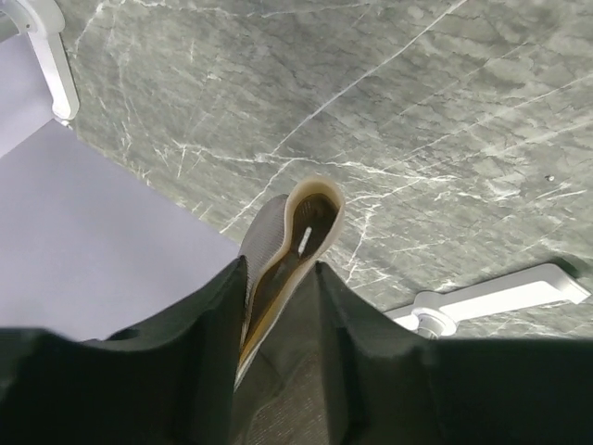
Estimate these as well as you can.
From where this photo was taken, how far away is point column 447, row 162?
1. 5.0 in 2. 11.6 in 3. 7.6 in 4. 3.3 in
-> 2. 11.6 in
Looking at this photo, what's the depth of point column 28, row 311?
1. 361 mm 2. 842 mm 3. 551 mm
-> 3. 551 mm
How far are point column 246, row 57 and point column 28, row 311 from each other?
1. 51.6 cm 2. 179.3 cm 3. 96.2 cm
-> 1. 51.6 cm
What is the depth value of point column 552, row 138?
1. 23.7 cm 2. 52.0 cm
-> 1. 23.7 cm
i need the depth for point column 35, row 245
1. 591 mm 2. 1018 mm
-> 1. 591 mm
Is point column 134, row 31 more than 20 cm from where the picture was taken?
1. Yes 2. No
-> 1. Yes
